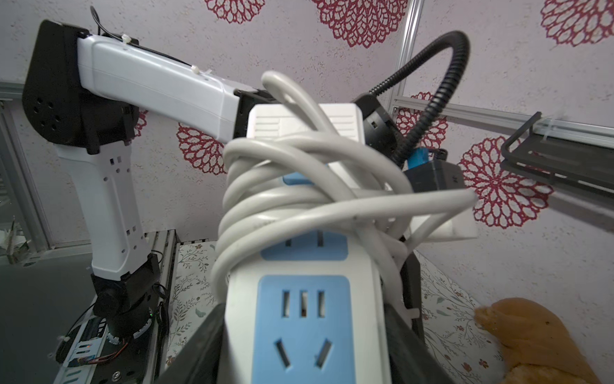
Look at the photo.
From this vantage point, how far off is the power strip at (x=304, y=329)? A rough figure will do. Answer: 7 cm
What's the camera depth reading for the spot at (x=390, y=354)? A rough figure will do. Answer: 8 cm
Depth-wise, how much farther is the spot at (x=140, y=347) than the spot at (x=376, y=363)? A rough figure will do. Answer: 34 cm
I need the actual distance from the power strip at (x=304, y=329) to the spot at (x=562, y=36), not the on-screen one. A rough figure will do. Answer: 71 cm
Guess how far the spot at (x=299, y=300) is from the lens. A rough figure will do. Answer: 8 cm
